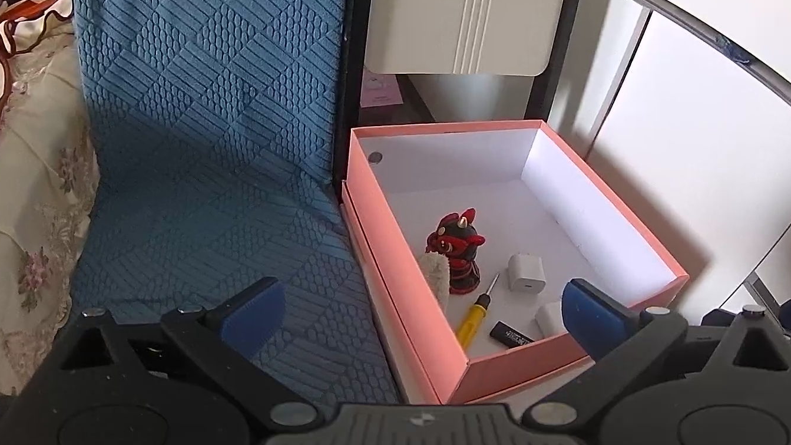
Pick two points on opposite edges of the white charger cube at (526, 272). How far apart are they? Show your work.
Actual size ≈ 4.9 cm
Opposite edges: (526, 254), (526, 292)
Size in pixels = 292 - 254 = 38 px
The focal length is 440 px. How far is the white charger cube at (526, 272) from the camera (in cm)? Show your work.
Depth = focal length · actual size / size in pixels = 440 · 4.9 / 38 = 56.7 cm
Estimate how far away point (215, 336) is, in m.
0.081
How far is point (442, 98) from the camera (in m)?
1.439
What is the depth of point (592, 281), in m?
0.578
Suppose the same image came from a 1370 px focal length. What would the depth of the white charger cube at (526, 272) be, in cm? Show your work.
Depth = focal length · actual size / size in pixels = 1370 · 4.9 / 38 = 176.7 cm
